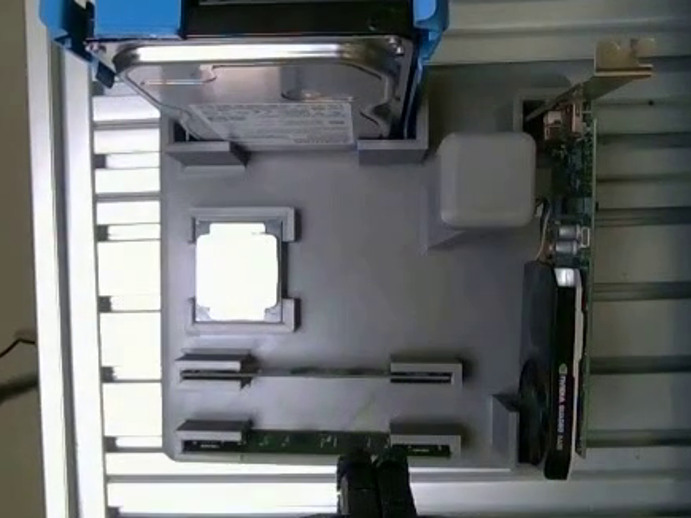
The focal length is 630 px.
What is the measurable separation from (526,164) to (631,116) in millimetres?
183

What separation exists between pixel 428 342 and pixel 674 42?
0.663 ft

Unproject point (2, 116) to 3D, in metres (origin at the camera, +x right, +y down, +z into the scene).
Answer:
(-0.710, -0.294, 1.285)

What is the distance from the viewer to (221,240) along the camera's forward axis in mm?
318

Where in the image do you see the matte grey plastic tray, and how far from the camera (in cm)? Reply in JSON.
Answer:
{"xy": [343, 280], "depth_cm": 32.7}

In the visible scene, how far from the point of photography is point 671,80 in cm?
33.7

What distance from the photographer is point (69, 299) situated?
1.141 feet

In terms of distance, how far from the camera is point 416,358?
324mm

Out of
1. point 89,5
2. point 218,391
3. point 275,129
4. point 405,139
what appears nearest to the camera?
point 89,5

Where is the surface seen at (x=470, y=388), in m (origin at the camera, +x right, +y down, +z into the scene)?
(0.065, 0.067, 0.322)

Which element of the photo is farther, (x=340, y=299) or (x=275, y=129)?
(x=340, y=299)

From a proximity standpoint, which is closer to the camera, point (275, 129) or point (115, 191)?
point (275, 129)

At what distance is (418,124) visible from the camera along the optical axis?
0.961 ft

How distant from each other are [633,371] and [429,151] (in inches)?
6.29

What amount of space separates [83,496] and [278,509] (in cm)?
11.2

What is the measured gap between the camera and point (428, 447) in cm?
30.6

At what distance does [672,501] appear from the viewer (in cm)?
33.2

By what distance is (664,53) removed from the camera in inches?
13.25
